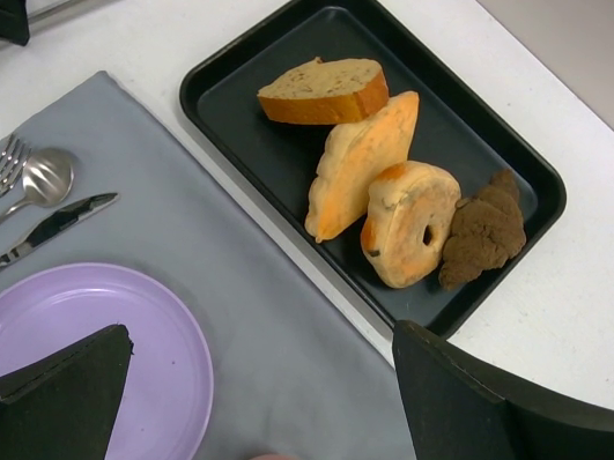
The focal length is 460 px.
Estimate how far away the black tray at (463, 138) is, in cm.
44.2
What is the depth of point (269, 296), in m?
0.40
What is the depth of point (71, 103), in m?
0.42
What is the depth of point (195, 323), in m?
0.37
